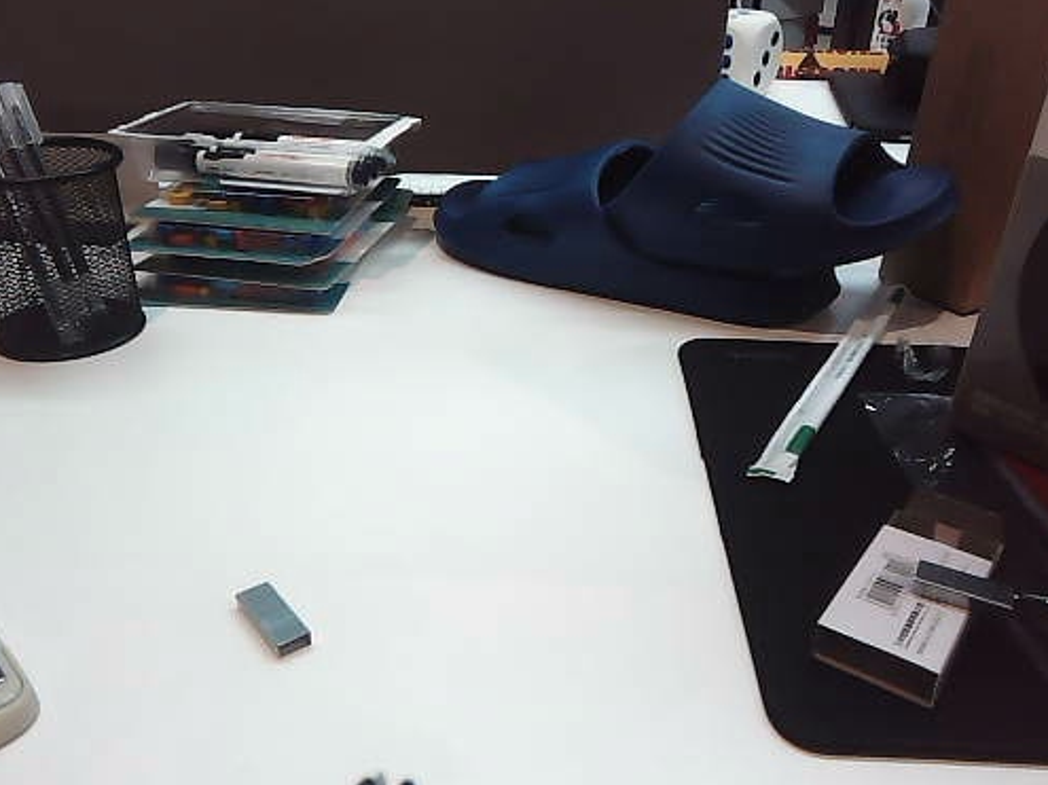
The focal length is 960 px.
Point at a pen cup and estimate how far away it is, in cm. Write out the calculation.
Position in the image: (47, 242)
Edges: (31, 176), (55, 359)
Apparent size = √((55 - 31)² + (359 - 176)²) = 185 px
Actual size ≈ 9.5 cm
Distance from the camera = focal length × actual size / apparent size = 960 × 9.5 / 185 = 49.3 cm
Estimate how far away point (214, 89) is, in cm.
73.6
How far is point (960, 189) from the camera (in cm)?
54.6
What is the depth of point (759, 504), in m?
0.394
